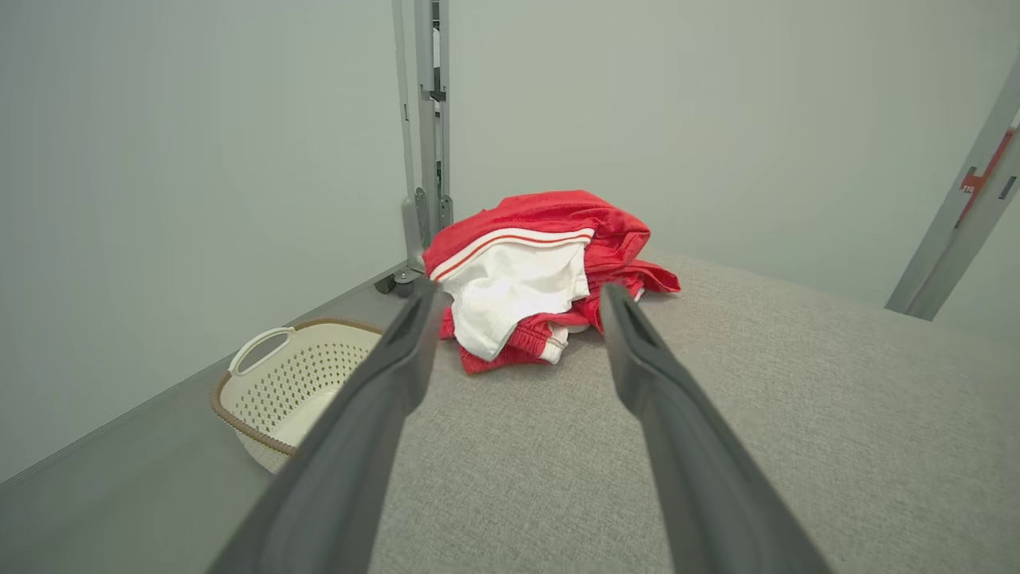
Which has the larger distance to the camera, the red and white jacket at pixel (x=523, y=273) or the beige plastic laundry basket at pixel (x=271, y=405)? That would be the beige plastic laundry basket.
